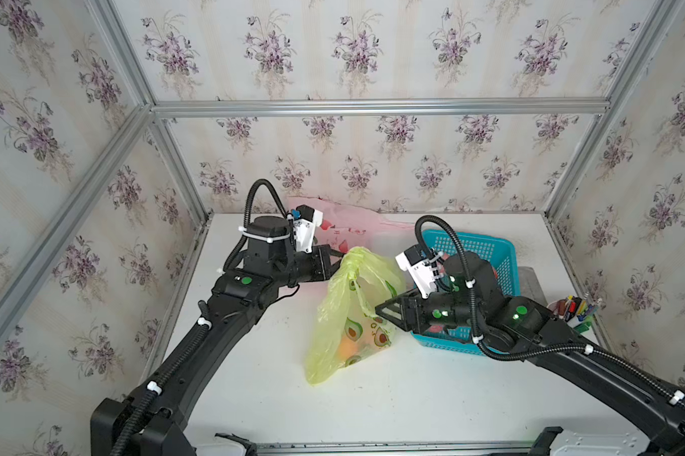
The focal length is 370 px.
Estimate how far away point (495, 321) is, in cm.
53.0
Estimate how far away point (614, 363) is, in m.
0.459
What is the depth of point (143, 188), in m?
0.942
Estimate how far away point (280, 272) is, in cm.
62.9
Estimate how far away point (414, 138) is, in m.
1.073
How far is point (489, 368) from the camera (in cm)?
88.8
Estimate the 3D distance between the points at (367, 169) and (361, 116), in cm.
17.2
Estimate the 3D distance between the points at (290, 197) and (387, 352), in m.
0.591
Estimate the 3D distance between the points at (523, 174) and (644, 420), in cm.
86.1
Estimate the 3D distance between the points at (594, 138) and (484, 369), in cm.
70.5
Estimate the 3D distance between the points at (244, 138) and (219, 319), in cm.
69.7
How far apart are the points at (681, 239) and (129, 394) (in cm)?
102.9
